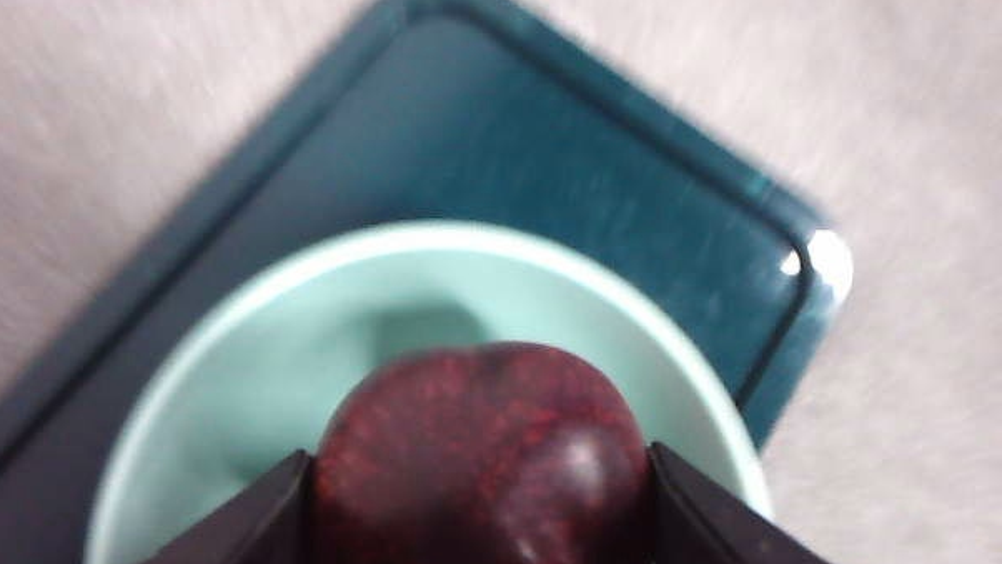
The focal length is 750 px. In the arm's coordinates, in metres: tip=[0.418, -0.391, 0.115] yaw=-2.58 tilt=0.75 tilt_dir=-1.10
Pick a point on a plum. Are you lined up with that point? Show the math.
Plum: pixel (483, 528)
Where the gripper would land if lowered vertically: (488, 468)
Gap right in the image ~ -0.002 m
Gap up in the image ~ -0.011 m
Image right, in the arm's axes = (cos(yaw), sin(yaw)) = (cos(-2.58), sin(-2.58)) = (-0.846, -0.533)
Image up, in the arm's axes = (-sin(yaw), cos(yaw)) = (0.533, -0.846)
Move = gap right * image right + gap up * image up = -0.002 * (-0.846, -0.533) + (-0.011) * (0.533, -0.846) = (-0.004, 0.010) m
Goal = tip + move = (0.418, -0.391) + (-0.004, 0.010) = (0.414, -0.381) m
Distance to move = sqrt((-0.004)**2 + 0.010**2) = 0.011 m
Lined up (within 0.02 m)? 0.011 < 0.02, so yes
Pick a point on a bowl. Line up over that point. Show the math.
Bowl: pixel (270, 353)
Where the gripper would land if lowered vertically: (488, 468)
Gap right in the image ~ -0.043 m
Gap up in the image ~ 0.028 m
Image right, in the arm's axes = (cos(yaw), sin(yaw)) = (cos(-2.58), sin(-2.58)) = (-0.846, -0.533)
Image up, in the arm's axes = (-sin(yaw), cos(yaw)) = (0.533, -0.846)
Move = gap right * image right + gap up * image up = -0.043 * (-0.846, -0.533) + 0.028 * (0.533, -0.846) = (0.051, -0.001) m
Goal = tip + move = (0.418, -0.391) + (0.051, -0.001) = (0.469, -0.392) m
Distance to move = sqrt(0.051**2 + (-0.001)**2) = 0.051 m
Lined up before the move (within 0.02 m)? 0.051 >= 0.02, so no
